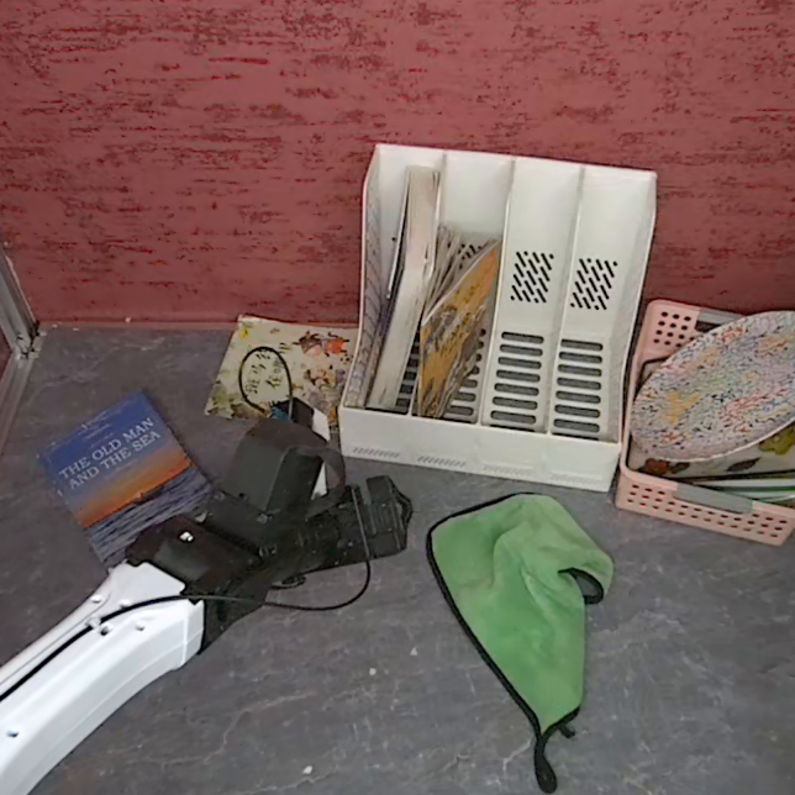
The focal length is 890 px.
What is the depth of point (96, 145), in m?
1.050
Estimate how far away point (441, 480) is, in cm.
106.2
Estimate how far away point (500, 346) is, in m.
1.207
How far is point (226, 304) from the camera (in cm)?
124.6
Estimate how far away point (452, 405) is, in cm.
113.1
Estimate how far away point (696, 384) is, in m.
1.108
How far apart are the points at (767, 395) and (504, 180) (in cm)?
38.4
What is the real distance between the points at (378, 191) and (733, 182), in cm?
43.4
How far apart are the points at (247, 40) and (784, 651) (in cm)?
86.2
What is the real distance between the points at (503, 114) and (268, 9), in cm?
28.0
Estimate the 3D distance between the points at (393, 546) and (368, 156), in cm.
50.6
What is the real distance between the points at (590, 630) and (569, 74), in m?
0.601
